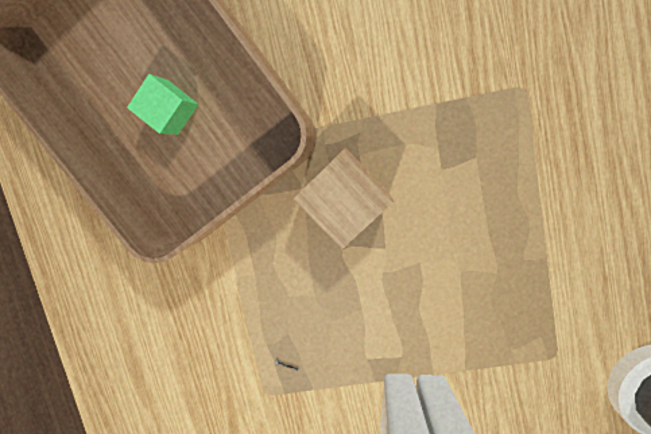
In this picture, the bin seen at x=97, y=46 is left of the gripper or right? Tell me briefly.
Left for the bin seen at x=97, y=46.
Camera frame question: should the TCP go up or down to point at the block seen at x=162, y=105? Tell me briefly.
The gripper should go up.
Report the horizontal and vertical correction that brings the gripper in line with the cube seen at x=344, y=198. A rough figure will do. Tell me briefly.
It needs 13 mm left and 12 mm up.
